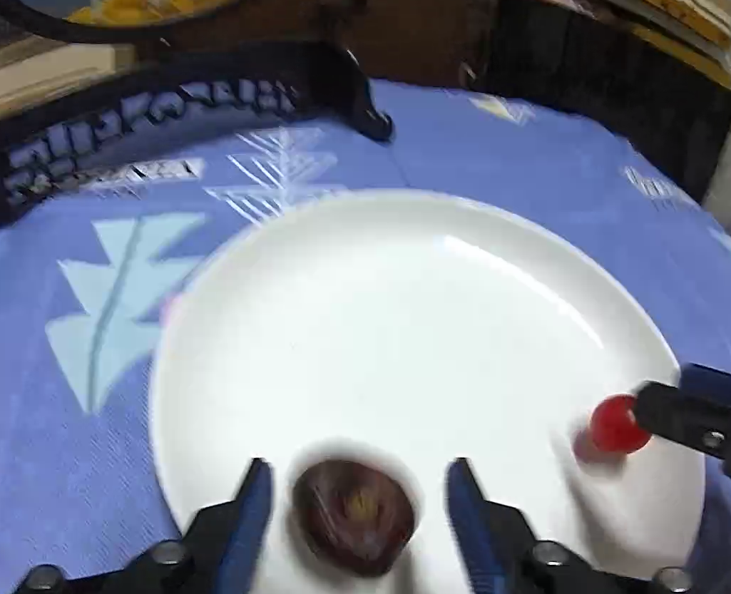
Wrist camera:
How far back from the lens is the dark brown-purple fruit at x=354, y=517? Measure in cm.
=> 12.7
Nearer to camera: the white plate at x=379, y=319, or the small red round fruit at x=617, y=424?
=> small red round fruit
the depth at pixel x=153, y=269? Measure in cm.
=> 24.7
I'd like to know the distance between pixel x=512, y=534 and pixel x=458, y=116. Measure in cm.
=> 51.8
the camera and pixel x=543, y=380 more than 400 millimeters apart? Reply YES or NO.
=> NO
